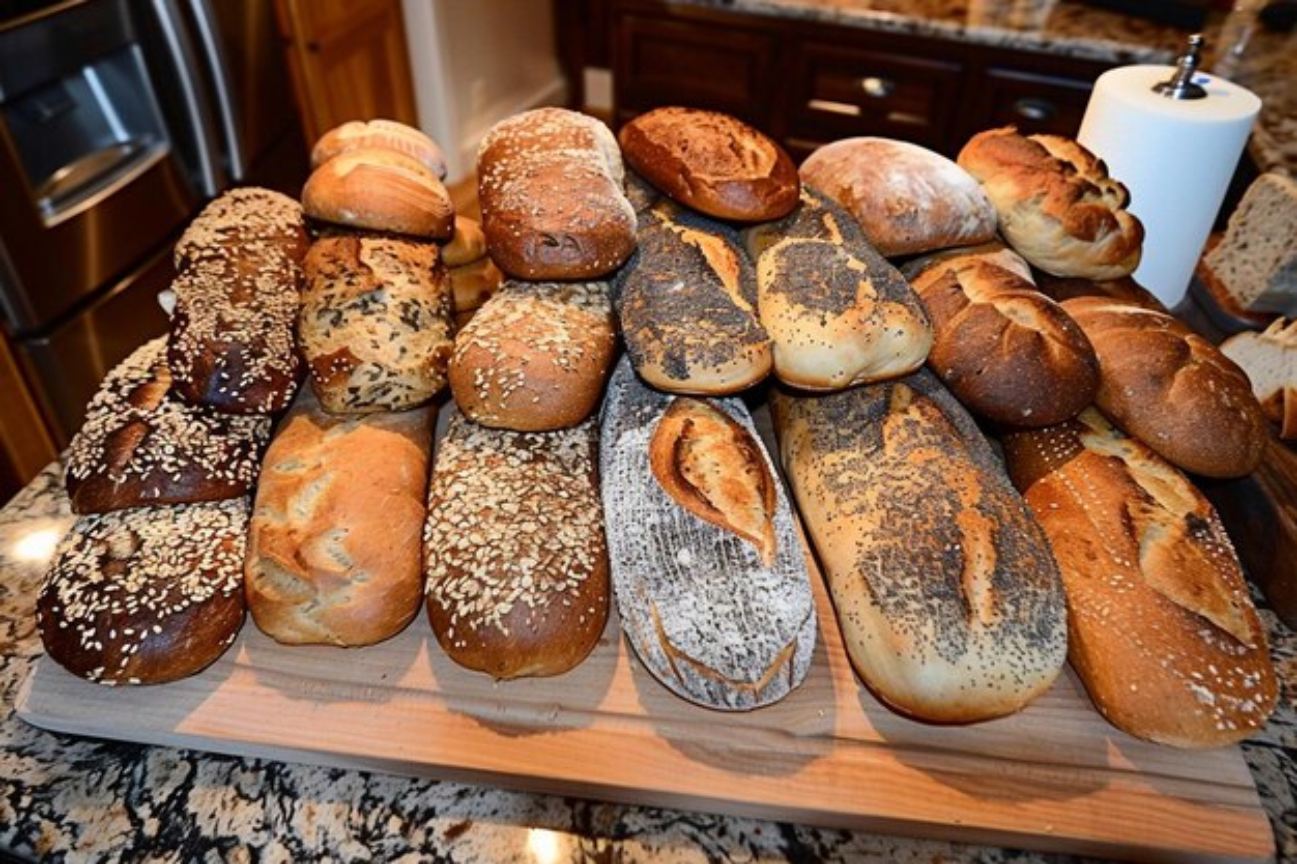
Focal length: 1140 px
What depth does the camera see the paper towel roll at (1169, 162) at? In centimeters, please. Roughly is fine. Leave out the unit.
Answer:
116
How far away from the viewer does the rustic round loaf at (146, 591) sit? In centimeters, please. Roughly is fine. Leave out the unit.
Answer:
87
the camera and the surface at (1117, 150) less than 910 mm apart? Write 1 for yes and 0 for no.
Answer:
0
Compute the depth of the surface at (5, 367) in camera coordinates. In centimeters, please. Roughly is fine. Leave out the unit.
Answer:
152
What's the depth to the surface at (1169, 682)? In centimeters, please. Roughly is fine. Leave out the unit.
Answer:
83
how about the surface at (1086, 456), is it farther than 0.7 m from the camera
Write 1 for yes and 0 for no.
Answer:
1
